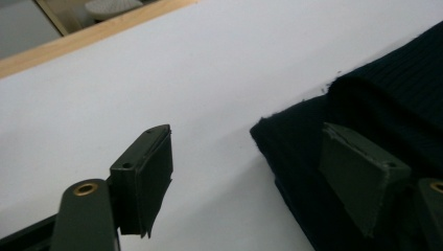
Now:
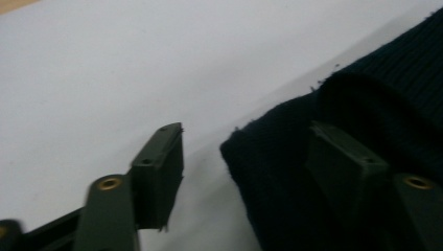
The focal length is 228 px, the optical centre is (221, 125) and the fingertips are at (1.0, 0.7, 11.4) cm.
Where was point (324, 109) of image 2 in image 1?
[334, 111]
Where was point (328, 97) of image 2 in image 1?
[336, 99]
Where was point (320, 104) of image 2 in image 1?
[329, 106]
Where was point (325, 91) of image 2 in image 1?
[332, 92]
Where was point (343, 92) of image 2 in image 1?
[347, 93]
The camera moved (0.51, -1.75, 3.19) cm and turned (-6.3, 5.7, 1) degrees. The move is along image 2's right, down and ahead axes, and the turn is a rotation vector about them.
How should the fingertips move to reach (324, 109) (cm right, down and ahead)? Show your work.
Same point in image 1: (334, 111)
Lens distortion: small
Corrected for the turn = (334, 111) rotated by (6.3, -5.7, -1) degrees = (308, 85)
Shift in y = 85 - 109 = -24 px
Pixels from centre = 85 - 125 = -40 px
Depth = (focal length * move down - pixels from centre * move ahead) / shift = (228 * (-1.75) - (-40) * 3.19) / (-24) = (-399 - (-127.6)) / (-24) = -271.4 / (-24) = 11.3 cm
Right of the camera = (x - centre x) * depth / focal length = (324 - 221) * 11.3 / 228 = 5.1 cm
Down from the camera = (y - centre y) * depth / focal length = (109 - 125) * 11.3 / 228 = -0.8 cm
Offset = (right, down, depth) - fingertips = (5.1, -0.8, 11.3) - (1.0, 0.7, 11.4) = (4.1, -1.5, -0.1) cm
Between the fingers? maybe
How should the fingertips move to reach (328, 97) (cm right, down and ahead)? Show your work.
Same point in image 1: (336, 99)
Lens distortion: small
Corrected for the turn = (336, 99) rotated by (6.3, -5.7, -1) degrees = (310, 73)
Shift in y = 73 - 97 = -24 px
Pixels from centre = 73 - 125 = -52 px
Depth = (focal length * move down - pixels from centre * move ahead) / shift = (228 * (-1.75) - (-52) * 3.19) / (-24) = (-399 - (-165.88)) / (-24) = -233.12 / (-24) = 9.7 cm
Right of the camera = (x - centre x) * depth / focal length = (328 - 221) * 9.7 / 228 = 4.6 cm
Down from the camera = (y - centre y) * depth / focal length = (97 - 125) * 9.7 / 228 = -1.2 cm
Offset = (right, down, depth) - fingertips = (4.6, -1.2, 9.7) - (1.0, 0.7, 11.4) = (3.6, -1.9, -1.7) cm
Between the fingers? no
